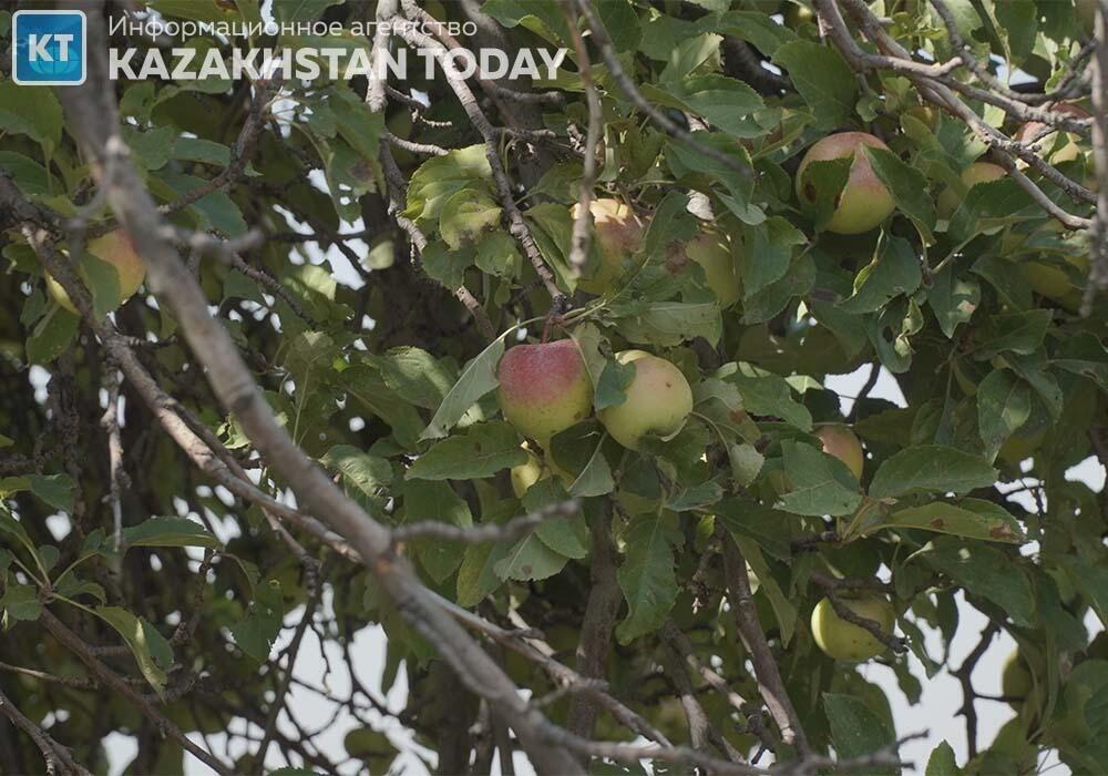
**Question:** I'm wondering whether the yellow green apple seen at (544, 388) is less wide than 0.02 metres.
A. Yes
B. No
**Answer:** B. No

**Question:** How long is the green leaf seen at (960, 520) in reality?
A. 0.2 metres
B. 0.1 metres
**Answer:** B. 0.1 metres

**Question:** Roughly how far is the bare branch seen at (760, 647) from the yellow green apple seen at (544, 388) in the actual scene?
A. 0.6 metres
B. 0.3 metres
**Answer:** B. 0.3 metres

